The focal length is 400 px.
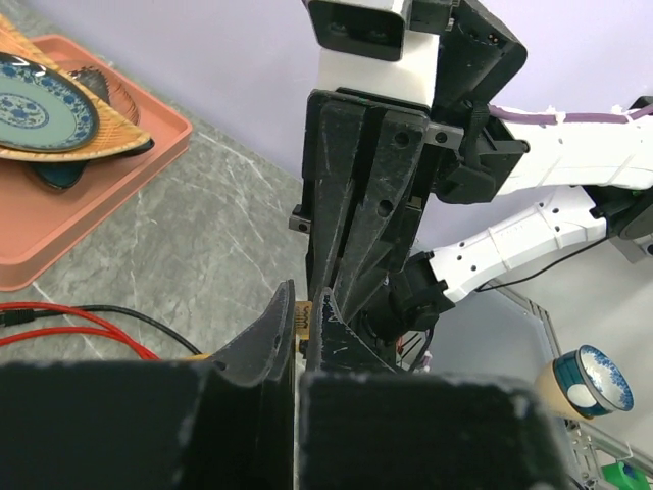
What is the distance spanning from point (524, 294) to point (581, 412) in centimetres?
38.0

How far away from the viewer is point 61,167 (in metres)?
0.408

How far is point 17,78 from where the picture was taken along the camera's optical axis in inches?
17.42

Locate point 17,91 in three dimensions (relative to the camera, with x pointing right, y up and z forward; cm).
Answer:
(-33.9, 17.2, 43.6)

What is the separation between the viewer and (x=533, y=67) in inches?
23.79

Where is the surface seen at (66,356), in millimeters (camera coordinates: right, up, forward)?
(-239, -101, 366)

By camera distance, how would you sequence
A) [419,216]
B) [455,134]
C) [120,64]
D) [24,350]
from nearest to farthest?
[455,134] → [419,216] → [24,350] → [120,64]

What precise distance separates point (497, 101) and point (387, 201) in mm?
558

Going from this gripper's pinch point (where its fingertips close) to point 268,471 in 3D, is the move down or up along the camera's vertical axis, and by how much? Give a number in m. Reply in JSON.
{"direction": "down", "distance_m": 0.021}

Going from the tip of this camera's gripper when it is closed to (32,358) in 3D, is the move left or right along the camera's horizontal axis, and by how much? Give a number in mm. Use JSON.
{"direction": "left", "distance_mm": 254}

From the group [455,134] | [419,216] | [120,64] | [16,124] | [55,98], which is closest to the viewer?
[455,134]

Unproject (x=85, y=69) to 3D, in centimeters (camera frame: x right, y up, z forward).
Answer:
(-30.9, 22.9, 50.8)

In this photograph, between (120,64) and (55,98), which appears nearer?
(55,98)

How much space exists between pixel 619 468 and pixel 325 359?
893 millimetres

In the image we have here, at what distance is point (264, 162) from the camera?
71.7 cm

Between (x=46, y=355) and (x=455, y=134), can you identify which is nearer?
(x=455, y=134)

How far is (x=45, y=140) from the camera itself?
0.414 meters

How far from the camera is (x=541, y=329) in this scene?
3.072 ft

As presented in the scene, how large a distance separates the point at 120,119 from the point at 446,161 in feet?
1.262

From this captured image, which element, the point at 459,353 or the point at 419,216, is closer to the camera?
the point at 419,216

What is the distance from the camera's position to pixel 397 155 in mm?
186

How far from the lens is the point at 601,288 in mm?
881

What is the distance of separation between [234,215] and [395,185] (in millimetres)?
440

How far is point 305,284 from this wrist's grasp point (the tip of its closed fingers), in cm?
44.8

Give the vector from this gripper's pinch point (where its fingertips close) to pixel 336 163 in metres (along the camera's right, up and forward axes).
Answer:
(0.011, 0.058, 0.043)

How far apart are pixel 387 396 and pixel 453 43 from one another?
0.248m

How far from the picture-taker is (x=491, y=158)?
30.1 centimetres
